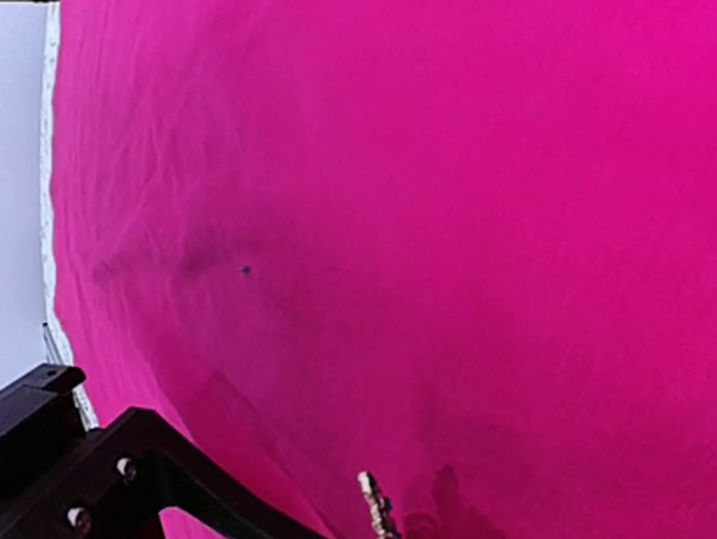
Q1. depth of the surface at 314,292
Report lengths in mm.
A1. approximately 129mm

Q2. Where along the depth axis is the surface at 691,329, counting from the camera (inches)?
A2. approximately 2.4in

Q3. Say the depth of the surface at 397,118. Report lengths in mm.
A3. approximately 103mm

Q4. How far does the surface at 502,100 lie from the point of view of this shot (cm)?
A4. approximately 8.3cm

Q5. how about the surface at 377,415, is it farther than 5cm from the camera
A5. yep

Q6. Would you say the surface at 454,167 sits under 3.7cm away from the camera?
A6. nope

